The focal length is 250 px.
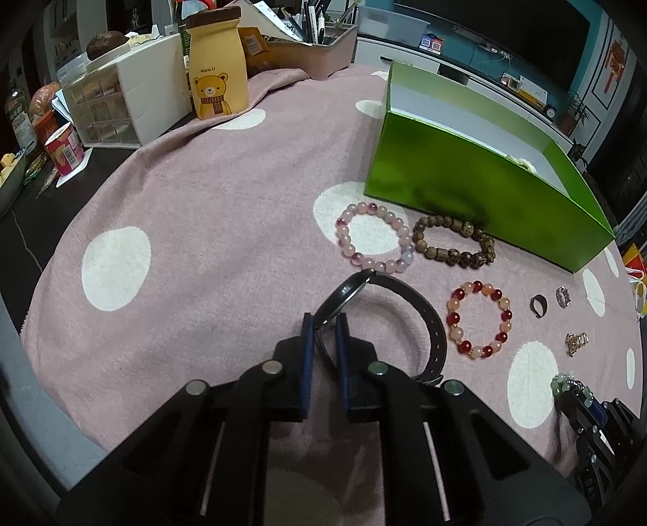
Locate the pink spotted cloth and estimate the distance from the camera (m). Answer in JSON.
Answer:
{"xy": [202, 227], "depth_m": 0.159}

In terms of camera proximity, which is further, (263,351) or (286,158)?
(286,158)

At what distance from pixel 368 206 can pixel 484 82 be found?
1.95 metres

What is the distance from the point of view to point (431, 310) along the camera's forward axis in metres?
0.12

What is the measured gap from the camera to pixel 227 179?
0.610 feet

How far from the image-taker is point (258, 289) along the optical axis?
139 mm

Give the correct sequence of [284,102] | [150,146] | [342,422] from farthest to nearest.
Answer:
1. [284,102]
2. [150,146]
3. [342,422]

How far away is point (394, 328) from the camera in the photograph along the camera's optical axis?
0.14 m

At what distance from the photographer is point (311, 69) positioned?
328mm

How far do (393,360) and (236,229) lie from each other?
12.8 cm

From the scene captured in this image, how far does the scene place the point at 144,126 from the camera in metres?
0.20

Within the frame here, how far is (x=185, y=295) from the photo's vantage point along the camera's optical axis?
0.13 metres

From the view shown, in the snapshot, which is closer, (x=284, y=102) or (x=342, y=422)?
(x=342, y=422)

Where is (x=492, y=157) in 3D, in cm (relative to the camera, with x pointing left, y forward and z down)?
(-11.1, 12.7, -6.5)

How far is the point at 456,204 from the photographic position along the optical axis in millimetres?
170

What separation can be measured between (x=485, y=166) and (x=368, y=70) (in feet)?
1.39

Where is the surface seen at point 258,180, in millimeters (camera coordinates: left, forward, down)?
(52, 188, -60)

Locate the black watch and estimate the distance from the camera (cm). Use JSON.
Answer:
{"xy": [388, 320], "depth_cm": 13.7}

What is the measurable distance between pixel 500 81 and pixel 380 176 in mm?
2282
